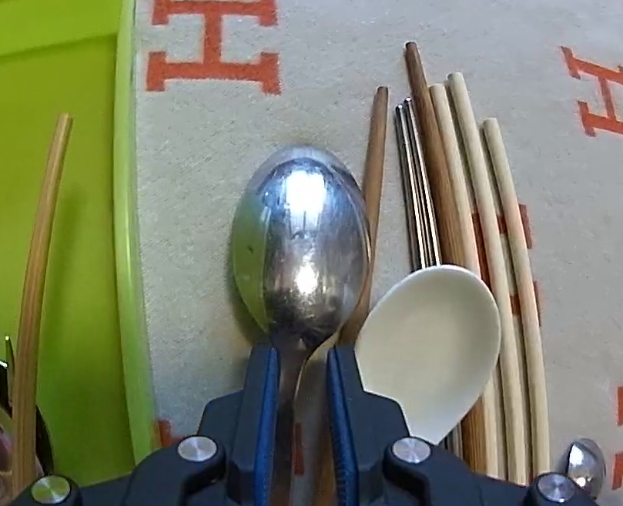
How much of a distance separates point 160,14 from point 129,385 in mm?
131

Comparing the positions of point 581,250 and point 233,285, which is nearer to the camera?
point 233,285

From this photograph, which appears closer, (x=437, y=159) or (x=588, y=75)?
(x=437, y=159)

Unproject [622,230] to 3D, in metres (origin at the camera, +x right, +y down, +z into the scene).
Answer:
(0.133, -0.009, 0.170)

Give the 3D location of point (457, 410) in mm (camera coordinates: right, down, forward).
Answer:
(43, 46, 129)

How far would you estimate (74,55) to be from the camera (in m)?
0.14

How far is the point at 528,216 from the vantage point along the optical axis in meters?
0.16

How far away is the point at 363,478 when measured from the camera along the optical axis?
7.6 centimetres

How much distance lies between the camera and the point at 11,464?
0.309ft

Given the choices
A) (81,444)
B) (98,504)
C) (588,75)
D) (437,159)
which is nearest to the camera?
(98,504)

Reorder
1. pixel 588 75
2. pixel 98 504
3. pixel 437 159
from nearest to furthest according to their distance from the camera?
1. pixel 98 504
2. pixel 437 159
3. pixel 588 75

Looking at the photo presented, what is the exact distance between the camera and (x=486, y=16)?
175 mm

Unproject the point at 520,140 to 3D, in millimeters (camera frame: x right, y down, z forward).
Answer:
(81, -43, 167)

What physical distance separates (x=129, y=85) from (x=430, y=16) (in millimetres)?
128

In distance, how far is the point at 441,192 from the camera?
15.3 centimetres

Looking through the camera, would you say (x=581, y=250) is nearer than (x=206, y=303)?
No

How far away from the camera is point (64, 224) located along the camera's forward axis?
13.2 centimetres

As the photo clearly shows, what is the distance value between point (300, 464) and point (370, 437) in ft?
0.19

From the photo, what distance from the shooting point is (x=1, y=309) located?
0.407ft

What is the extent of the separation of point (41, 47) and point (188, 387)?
0.13m

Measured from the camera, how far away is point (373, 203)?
0.15 metres

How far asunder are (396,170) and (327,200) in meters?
0.03

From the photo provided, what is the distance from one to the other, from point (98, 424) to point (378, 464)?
0.291ft
